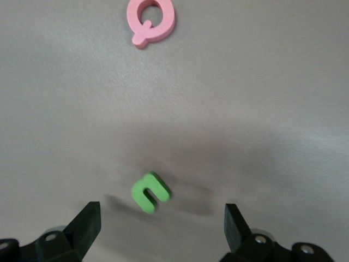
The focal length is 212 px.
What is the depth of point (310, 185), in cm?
15.8
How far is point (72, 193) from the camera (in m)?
0.164
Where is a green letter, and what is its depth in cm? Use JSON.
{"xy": [156, 184], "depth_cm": 15.4}
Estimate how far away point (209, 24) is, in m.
0.150
